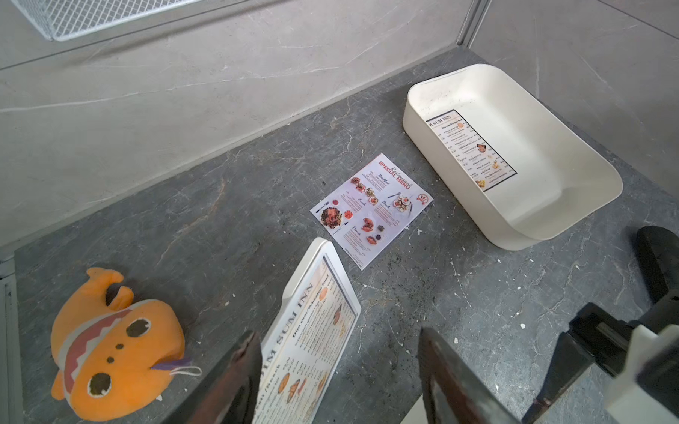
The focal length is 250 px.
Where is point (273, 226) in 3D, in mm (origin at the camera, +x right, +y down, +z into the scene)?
(-119, 23, 456)

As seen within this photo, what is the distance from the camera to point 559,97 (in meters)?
0.66

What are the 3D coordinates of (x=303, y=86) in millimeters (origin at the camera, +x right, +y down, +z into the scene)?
(-81, -262, 553)

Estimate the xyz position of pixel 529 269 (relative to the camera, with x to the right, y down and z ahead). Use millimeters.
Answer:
(329, 93, 442)

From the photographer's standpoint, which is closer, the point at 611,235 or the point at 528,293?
the point at 528,293

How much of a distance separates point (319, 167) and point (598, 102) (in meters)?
0.68

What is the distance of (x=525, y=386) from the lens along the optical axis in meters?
0.37

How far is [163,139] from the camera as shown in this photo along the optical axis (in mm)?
457

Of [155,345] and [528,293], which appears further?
[528,293]

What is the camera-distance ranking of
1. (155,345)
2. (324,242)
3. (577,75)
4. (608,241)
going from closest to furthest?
(324,242) < (155,345) < (608,241) < (577,75)

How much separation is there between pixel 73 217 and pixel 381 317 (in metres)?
0.56

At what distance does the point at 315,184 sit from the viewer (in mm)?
497

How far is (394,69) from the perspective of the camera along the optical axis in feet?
2.22

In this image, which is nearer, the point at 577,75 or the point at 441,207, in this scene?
the point at 441,207

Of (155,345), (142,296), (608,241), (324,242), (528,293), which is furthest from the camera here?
(608,241)

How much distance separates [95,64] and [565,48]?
36.83 inches

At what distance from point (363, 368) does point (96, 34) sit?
1.803 feet

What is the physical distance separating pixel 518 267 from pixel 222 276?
50.3cm

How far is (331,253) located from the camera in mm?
240

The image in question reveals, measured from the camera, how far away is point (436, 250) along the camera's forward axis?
0.45 metres

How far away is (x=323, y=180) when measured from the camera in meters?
0.50

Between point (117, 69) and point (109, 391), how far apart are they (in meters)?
0.38

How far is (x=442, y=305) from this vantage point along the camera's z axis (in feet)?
1.34
